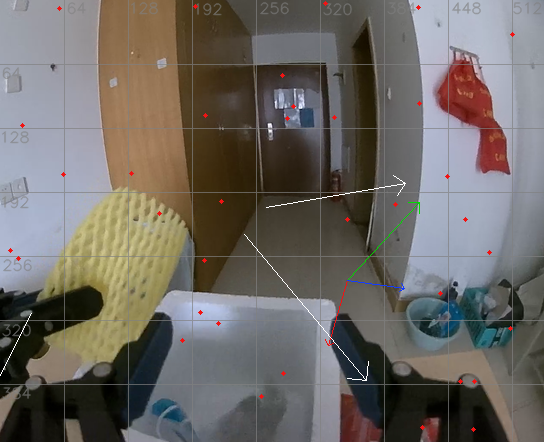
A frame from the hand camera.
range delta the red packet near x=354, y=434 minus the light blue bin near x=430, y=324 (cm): -98
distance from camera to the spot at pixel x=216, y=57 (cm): 181
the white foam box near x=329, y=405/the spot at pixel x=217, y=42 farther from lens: spot at pixel x=217, y=42
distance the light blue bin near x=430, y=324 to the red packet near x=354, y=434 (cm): 131
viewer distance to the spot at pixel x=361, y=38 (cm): 188
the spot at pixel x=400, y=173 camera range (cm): 149
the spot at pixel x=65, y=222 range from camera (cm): 110
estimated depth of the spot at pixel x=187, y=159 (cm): 142
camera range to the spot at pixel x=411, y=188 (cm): 131
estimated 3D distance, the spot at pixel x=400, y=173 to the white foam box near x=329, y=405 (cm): 161
